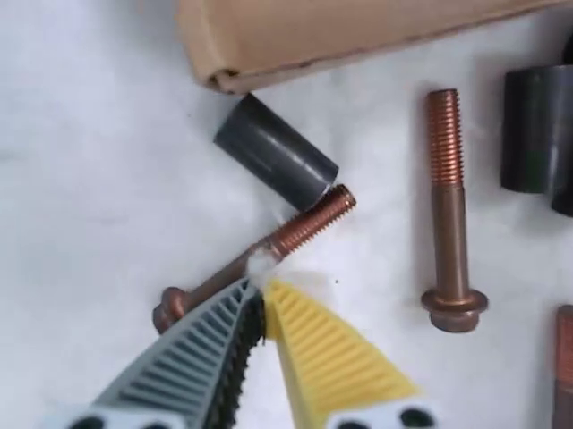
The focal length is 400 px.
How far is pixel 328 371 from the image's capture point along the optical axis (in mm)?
91

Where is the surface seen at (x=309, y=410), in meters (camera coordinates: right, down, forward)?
(0.004, 0.040, 0.082)

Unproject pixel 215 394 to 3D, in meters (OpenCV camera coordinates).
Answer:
(-0.015, 0.038, 0.084)

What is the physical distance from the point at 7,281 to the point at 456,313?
0.161 meters

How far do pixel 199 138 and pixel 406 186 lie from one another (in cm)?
7.3

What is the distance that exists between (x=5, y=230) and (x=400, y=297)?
0.145 meters

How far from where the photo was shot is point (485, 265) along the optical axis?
0.147 metres

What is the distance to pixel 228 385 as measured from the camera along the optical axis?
90 millimetres

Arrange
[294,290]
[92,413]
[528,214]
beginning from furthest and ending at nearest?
[528,214] > [294,290] > [92,413]

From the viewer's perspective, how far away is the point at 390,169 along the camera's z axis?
5.48 inches

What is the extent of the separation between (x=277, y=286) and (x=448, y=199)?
0.207ft

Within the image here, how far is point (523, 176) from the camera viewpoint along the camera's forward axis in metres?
0.124

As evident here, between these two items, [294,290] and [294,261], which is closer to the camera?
[294,290]

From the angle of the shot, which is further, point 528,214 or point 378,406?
point 528,214

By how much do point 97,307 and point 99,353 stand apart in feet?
0.063

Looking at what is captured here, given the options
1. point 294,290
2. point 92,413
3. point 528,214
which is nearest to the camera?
point 92,413

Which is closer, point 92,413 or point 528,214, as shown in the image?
point 92,413

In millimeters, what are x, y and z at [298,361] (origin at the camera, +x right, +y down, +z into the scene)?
(3, 35, 95)

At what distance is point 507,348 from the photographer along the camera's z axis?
0.154 metres

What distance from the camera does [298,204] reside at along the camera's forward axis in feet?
0.430

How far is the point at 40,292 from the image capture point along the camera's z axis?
15.0 centimetres

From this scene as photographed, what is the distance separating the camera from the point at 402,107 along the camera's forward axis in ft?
0.441

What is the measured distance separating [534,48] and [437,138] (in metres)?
0.043
